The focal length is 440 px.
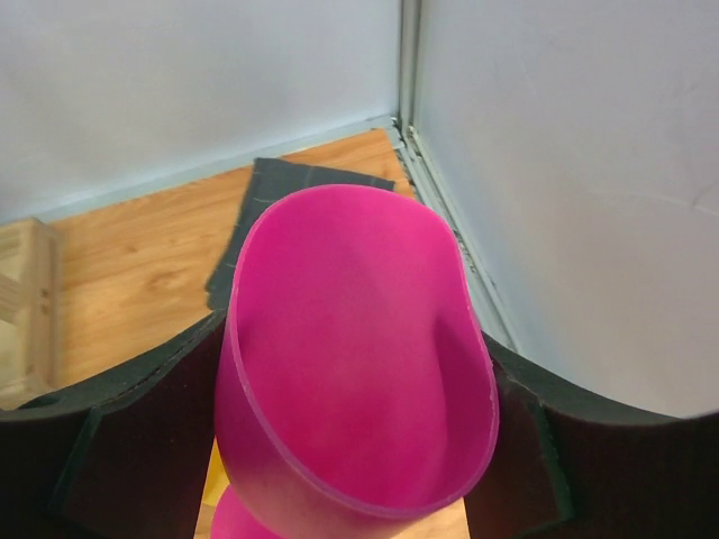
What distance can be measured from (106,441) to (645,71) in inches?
12.35

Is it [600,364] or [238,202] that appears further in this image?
[238,202]

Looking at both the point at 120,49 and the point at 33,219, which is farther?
the point at 33,219

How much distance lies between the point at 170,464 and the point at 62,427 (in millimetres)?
42

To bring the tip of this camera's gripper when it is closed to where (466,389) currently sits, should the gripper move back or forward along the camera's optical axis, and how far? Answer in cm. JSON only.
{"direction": "back", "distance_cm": 3.5}

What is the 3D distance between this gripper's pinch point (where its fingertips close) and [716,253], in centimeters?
23.0

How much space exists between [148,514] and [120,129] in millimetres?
611

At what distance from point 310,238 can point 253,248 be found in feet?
0.080

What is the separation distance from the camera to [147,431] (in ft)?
0.286

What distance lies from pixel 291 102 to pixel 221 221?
0.198 meters

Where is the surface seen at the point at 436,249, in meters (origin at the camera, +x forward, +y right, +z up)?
(0.134, 0.025, 0.005)

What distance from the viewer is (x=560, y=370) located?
46.7 centimetres

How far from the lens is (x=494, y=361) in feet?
0.329

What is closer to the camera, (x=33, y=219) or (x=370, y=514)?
(x=370, y=514)

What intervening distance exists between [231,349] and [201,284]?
1.666 ft

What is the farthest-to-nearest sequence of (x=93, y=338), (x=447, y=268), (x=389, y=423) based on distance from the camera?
1. (x=93, y=338)
2. (x=389, y=423)
3. (x=447, y=268)

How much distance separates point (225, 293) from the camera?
52.4 centimetres

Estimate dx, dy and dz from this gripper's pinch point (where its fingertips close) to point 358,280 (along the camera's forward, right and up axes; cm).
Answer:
(0.3, 0.7, 1.5)

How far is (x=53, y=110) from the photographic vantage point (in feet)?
1.741

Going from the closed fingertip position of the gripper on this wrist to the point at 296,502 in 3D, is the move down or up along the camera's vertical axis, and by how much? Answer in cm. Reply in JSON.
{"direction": "down", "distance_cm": 3.1}

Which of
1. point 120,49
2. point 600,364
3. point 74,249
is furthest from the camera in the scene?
point 74,249

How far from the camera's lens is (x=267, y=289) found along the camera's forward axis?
0.451 feet

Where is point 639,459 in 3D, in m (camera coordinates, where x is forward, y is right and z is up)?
(0.048, 0.032, -0.022)

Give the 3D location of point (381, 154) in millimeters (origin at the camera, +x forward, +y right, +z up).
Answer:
(648, 37, 167)

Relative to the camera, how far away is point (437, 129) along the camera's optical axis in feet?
2.036

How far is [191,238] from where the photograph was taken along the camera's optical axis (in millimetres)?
603

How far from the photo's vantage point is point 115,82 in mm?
524
